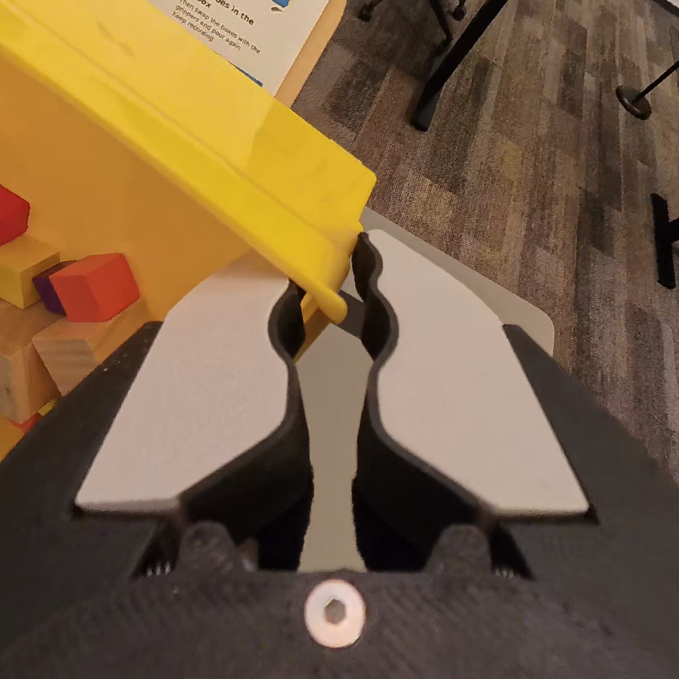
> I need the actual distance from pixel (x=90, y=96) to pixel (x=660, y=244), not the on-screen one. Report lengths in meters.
It comes to 2.607 meters.
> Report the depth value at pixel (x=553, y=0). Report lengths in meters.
Close to 2.832 meters.
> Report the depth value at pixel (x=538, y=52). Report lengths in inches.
Maybe 98.5 inches.
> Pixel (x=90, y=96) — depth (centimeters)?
I'd estimate 9.7 centimeters.
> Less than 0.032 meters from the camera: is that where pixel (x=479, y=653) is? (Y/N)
N
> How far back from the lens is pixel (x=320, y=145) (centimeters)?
Close to 14.1 centimeters.
